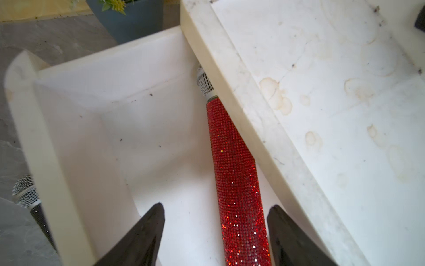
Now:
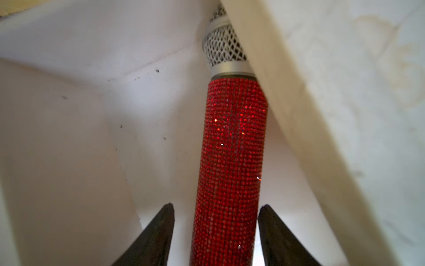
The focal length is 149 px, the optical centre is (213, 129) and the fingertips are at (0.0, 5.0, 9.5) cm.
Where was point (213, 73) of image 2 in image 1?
[209, 97]
